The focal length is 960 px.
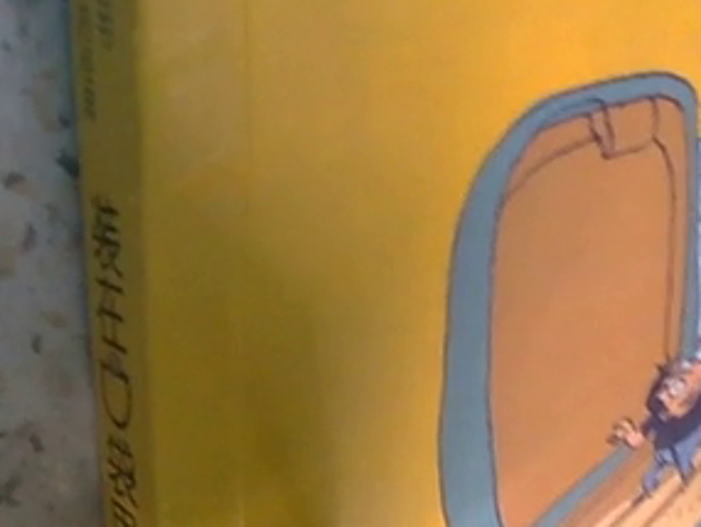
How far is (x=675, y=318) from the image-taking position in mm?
117

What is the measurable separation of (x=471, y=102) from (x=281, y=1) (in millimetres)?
23

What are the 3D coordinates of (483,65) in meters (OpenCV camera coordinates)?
(0.012, -0.018, 0.089)

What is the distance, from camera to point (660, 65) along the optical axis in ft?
0.336

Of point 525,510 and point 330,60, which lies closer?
point 330,60

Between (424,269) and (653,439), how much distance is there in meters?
0.047

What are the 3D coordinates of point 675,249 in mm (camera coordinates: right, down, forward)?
(36, -1, 113)

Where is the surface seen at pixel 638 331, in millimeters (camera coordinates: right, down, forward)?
(32, 8, 114)

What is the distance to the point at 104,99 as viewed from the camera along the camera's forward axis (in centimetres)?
7.2

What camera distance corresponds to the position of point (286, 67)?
0.076 meters

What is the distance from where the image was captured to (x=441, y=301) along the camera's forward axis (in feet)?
0.313

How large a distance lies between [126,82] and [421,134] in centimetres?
2.9

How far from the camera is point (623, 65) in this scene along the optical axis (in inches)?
3.91

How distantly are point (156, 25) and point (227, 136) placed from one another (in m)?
0.011

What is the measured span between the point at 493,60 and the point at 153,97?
0.034 meters

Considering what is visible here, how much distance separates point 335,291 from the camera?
0.087 m

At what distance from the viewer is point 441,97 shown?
0.087m

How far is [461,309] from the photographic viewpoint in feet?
0.319

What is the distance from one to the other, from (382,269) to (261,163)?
0.059ft

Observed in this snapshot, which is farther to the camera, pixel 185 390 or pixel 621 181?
pixel 621 181

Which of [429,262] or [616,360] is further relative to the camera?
[616,360]
